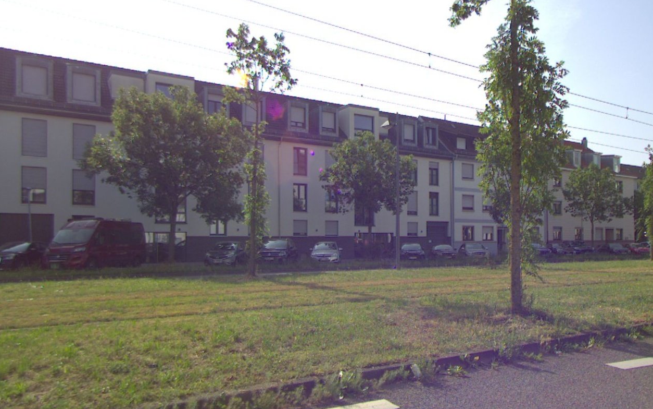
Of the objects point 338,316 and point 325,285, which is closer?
point 338,316

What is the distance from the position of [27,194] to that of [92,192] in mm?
3518

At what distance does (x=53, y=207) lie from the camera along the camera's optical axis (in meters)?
33.4

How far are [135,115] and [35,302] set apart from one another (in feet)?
57.2

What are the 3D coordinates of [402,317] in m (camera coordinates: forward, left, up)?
(7.58, -1.15, -1.63)

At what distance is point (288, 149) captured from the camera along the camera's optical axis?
136 ft

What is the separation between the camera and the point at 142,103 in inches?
1013

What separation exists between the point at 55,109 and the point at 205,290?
26.6 m

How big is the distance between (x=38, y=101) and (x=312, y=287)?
1116 inches

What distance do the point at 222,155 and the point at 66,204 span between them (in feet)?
42.2

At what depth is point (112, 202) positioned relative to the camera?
1378 inches

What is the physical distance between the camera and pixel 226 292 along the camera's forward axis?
1107cm

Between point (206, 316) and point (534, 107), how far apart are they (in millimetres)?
5734

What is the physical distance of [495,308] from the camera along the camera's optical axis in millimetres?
7717

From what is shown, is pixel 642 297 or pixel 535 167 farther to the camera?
pixel 642 297

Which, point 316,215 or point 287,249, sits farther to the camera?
point 316,215

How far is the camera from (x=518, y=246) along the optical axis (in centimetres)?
796

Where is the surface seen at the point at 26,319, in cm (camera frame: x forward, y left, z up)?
(786, 437, -163)

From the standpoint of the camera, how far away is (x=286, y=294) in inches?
415

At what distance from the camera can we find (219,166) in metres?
31.5

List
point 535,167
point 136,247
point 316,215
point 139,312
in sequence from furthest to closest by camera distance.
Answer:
1. point 316,215
2. point 136,247
3. point 139,312
4. point 535,167

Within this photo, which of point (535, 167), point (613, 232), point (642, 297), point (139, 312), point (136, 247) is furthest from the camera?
point (613, 232)

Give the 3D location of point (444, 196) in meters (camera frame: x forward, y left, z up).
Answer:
(49.63, -11.71, 0.75)
